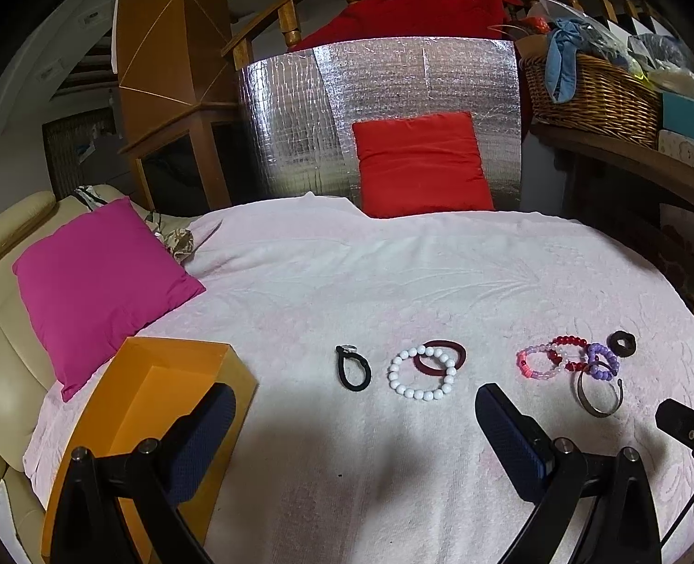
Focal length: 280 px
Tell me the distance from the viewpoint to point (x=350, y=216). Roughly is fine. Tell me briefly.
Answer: That's 0.65 m.
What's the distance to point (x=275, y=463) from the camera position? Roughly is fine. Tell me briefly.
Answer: Looks like 0.21 m.
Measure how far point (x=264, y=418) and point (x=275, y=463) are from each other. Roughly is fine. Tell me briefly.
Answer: Close to 0.05 m.
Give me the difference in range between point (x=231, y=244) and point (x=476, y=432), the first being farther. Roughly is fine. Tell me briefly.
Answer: Point (x=231, y=244) sits 0.43 m further back.
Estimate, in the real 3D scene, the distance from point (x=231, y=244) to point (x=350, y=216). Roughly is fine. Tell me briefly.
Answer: approx 0.29 m
